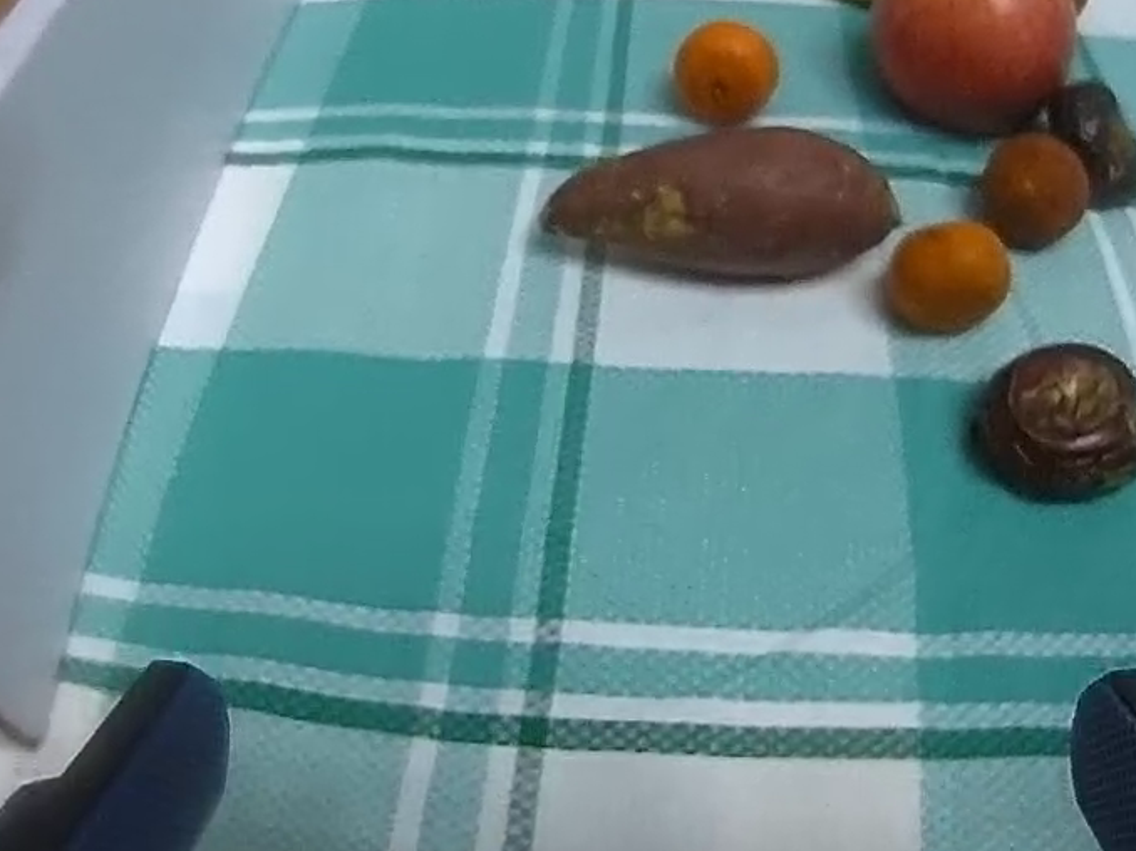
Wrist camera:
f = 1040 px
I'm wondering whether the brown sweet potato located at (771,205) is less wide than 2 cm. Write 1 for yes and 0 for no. 0
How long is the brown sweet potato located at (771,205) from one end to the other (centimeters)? Approximately 9.1 cm
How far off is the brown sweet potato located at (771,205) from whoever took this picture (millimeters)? Approximately 256 mm
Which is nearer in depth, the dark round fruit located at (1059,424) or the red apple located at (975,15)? The dark round fruit
